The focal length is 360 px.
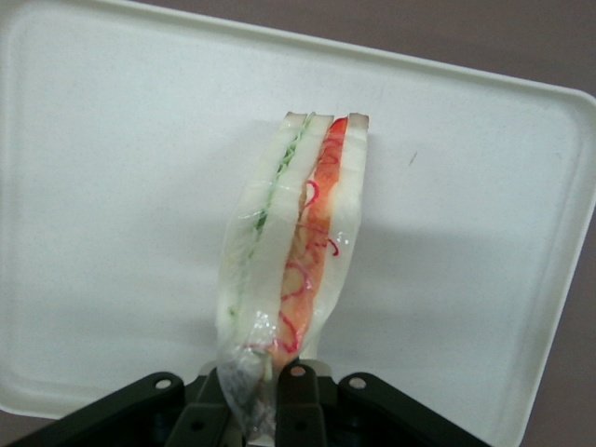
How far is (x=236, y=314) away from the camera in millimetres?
117

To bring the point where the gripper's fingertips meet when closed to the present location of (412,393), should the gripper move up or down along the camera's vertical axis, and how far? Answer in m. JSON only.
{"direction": "down", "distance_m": 0.065}

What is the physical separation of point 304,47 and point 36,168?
18.1cm

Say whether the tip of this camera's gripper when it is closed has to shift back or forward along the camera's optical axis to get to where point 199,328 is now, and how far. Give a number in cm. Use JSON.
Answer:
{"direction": "forward", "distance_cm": 8.1}

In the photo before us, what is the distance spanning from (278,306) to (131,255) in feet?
0.512

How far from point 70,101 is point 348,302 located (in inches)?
8.47

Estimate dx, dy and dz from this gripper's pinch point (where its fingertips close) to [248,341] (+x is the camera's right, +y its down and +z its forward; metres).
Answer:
(-0.004, -0.017, -0.051)

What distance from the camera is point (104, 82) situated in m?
0.217

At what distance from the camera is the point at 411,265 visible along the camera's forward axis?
240 millimetres

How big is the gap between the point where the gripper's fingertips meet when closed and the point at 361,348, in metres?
0.106

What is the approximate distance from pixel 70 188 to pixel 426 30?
0.241 m

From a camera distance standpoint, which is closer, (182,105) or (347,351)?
(182,105)

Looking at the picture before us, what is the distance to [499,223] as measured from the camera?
0.778ft

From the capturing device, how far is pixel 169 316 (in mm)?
242

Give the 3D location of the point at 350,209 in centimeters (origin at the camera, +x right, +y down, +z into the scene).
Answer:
(2.0, -0.8, 14.6)

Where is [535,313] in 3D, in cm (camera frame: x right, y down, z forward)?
(16.3, 5.9, 24.8)

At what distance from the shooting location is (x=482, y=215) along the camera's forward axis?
23.6 cm

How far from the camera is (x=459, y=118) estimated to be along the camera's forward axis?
0.739ft

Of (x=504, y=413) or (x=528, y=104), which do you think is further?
(x=504, y=413)

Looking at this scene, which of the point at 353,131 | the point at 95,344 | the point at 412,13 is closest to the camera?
the point at 353,131

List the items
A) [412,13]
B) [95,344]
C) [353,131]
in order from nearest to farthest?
[353,131] → [412,13] → [95,344]

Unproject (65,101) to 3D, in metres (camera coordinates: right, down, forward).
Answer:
(-0.143, -0.077, 0.218)

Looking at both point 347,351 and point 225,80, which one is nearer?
point 225,80

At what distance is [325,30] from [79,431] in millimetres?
223

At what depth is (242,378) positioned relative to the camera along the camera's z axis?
113mm

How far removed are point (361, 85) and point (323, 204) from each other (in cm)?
11.3

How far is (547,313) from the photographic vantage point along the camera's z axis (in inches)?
9.78
